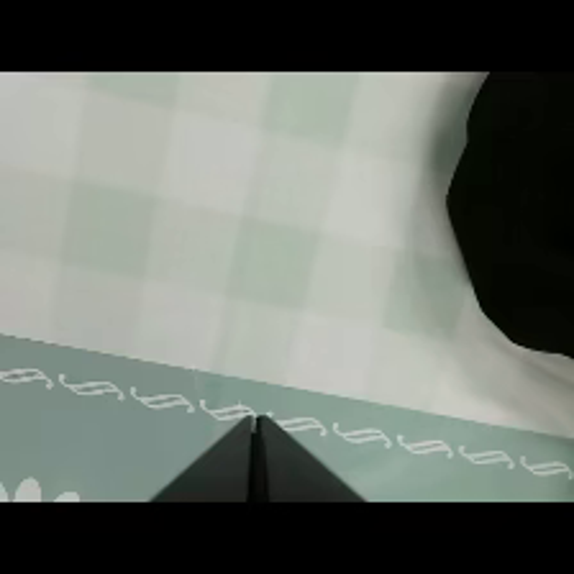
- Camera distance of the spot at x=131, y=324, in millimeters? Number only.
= 301
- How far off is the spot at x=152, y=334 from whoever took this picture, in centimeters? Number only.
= 30.3
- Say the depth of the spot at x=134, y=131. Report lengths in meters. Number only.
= 0.283
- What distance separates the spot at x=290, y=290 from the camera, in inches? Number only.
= 11.9
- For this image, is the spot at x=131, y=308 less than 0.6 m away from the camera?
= yes
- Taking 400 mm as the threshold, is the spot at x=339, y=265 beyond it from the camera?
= no
